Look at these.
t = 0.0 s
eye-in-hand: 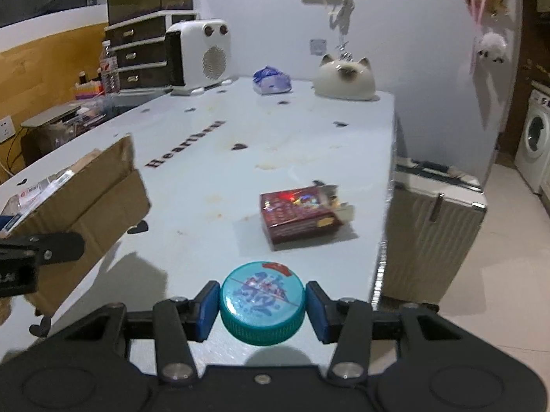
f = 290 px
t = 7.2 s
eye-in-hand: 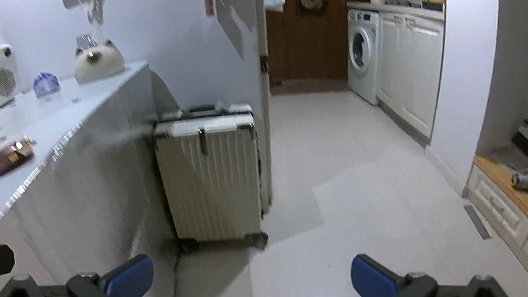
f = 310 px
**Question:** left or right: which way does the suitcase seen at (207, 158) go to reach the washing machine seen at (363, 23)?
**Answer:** Right

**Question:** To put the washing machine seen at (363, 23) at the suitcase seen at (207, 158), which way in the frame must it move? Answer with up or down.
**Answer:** Down

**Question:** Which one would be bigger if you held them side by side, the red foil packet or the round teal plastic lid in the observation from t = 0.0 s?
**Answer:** The red foil packet

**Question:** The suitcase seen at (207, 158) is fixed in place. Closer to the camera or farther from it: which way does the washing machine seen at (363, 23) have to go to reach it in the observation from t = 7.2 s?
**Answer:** Closer

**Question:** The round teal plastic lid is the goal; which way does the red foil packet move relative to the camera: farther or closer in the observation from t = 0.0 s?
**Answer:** Closer

